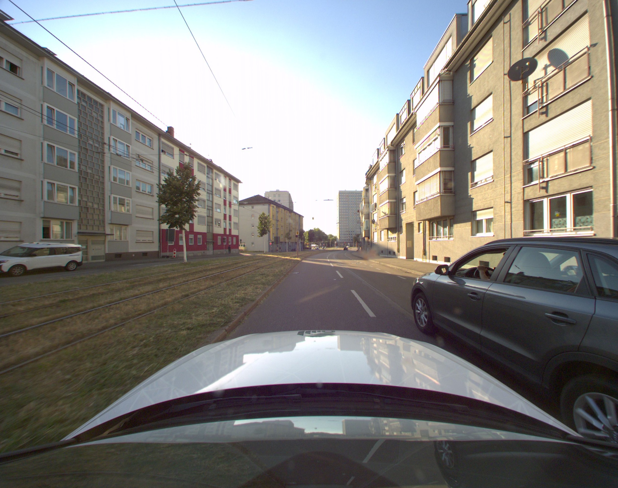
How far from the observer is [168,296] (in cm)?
691

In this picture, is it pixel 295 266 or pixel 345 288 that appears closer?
pixel 345 288

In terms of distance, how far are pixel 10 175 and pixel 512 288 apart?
85.1ft

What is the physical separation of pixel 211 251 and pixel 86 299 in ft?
117

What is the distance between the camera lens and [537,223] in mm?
9856

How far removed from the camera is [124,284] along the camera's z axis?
9278 mm

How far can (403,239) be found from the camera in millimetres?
22566

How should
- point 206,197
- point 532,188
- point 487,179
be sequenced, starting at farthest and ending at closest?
1. point 206,197
2. point 487,179
3. point 532,188

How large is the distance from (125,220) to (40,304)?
21.2 meters

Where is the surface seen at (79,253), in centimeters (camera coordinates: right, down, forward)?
(-1634, 78, 1615)

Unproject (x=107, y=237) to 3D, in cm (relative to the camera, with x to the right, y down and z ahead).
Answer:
(-1942, -44, 2182)

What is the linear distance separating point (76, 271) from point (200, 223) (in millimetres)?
21974

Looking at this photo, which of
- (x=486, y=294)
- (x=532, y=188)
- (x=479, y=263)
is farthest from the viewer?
(x=532, y=188)

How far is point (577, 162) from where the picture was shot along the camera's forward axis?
7354 millimetres

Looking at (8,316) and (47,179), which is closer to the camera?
(8,316)

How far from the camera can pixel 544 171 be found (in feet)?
28.0

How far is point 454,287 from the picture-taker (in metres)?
3.03

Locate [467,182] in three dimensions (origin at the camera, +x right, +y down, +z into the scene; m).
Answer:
(8.54, -3.30, 12.79)

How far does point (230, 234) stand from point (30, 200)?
31.5 m

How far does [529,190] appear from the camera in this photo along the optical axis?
29.9 ft

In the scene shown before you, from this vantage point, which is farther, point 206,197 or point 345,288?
point 206,197

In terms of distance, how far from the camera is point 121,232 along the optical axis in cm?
2331

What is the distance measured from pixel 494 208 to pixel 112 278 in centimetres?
1813
